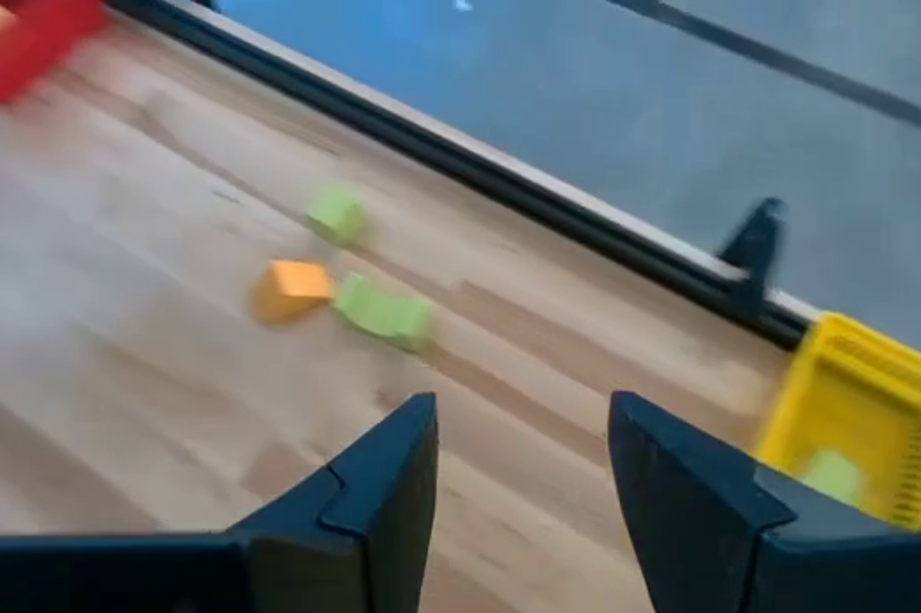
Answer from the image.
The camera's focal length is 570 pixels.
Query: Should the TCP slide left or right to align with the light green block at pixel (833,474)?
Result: right
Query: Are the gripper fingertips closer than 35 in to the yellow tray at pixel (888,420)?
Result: yes
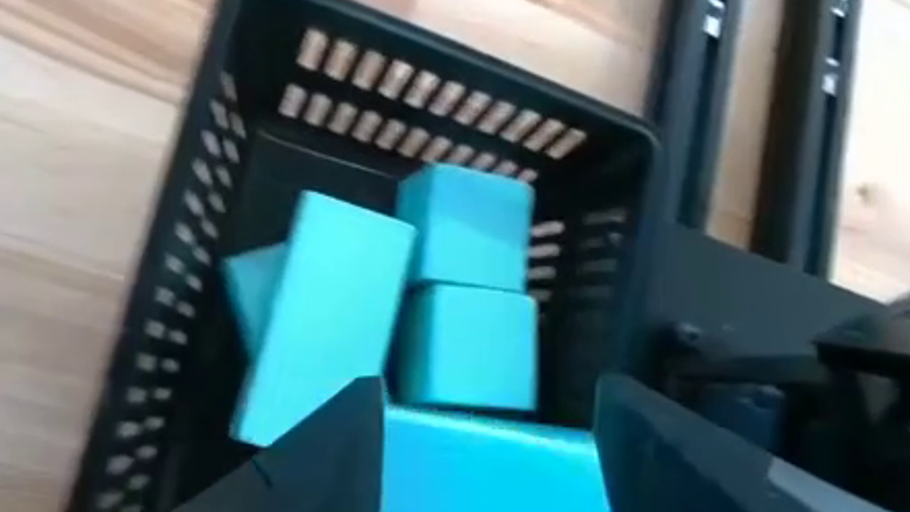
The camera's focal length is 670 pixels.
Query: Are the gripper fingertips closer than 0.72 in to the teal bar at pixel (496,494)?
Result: no
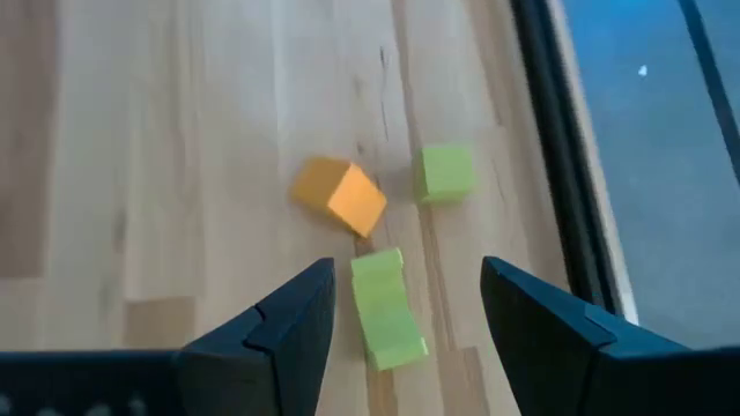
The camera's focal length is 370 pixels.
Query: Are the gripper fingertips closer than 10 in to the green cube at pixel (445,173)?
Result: yes
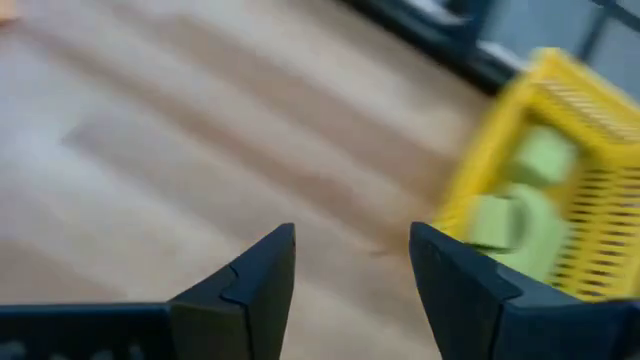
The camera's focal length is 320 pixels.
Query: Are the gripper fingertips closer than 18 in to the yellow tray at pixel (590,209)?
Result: yes
